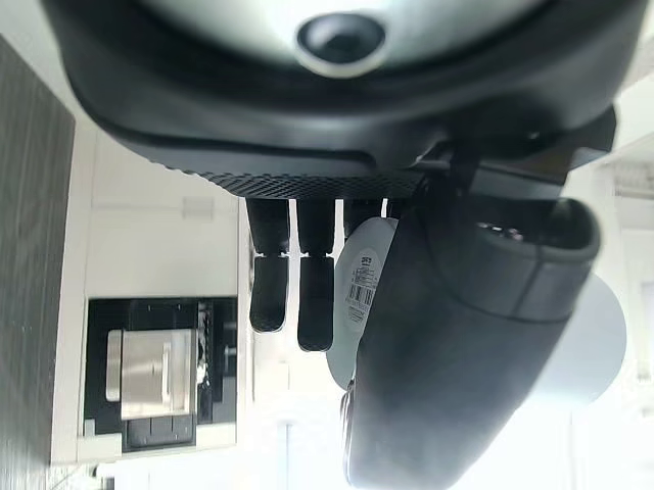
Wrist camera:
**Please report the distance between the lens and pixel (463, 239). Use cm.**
About 5.9 centimeters from the camera.

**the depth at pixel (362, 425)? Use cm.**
Approximately 8.3 centimeters.

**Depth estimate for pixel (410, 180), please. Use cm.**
It's 8.5 centimeters away.

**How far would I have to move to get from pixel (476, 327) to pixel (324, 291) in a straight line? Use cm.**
Estimated: 9.3 centimeters.

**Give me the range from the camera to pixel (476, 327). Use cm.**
About 6.3 centimeters from the camera.

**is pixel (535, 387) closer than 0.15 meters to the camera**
Yes

